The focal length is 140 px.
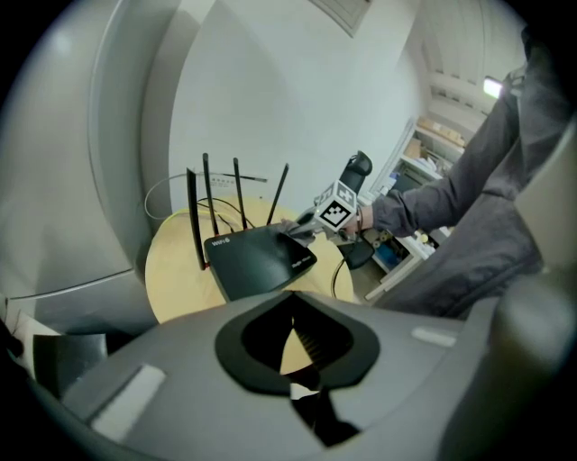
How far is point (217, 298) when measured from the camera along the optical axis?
0.235 m

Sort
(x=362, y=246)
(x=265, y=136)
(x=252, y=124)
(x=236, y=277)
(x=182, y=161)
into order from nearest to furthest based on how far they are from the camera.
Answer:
(x=236, y=277) → (x=182, y=161) → (x=252, y=124) → (x=265, y=136) → (x=362, y=246)

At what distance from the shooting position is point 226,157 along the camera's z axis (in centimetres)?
45.5

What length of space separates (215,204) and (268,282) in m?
0.356

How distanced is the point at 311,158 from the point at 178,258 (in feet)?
2.291

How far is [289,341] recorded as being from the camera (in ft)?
0.724

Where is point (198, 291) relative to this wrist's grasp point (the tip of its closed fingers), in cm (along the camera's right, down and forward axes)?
(-19.1, 7.1, 12.0)

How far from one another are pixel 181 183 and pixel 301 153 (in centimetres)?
53.8

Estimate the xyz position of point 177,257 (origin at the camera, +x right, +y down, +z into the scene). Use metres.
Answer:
(-0.262, 0.064, 0.259)

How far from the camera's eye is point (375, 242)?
1.882 m

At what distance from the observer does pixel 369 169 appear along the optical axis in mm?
1034

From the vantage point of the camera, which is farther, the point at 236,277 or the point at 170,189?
the point at 170,189

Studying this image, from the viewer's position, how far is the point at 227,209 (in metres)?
0.464

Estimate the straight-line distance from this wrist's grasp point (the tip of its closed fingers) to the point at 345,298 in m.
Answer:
0.317

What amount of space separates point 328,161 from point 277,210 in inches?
17.37

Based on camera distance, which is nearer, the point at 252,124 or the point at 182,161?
the point at 182,161

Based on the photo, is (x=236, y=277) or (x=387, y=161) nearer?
(x=236, y=277)

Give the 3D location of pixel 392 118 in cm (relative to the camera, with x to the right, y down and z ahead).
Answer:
(91.5, -99.9, 83.9)

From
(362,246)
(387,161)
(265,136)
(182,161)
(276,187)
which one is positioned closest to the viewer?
(182,161)

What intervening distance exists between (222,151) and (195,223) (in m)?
0.385

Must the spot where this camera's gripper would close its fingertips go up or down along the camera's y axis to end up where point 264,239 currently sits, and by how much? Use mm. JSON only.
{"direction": "up", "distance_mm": 28}

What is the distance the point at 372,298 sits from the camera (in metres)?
1.410

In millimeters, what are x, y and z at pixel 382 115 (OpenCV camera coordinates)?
(705, -873, 736)

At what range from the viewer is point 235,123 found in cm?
39.1

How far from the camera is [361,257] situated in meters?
1.019

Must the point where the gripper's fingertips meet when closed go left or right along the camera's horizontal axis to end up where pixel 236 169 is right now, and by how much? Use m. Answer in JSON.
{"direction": "left", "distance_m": 0.115}

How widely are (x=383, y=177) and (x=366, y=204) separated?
0.632m
